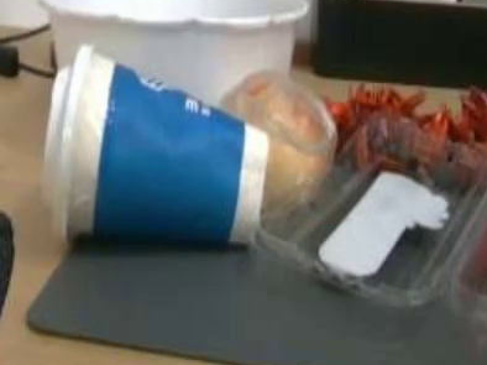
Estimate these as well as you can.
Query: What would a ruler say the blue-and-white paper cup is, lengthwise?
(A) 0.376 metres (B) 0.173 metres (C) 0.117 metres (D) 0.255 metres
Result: C
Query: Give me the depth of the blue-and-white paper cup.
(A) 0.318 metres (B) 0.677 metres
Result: A
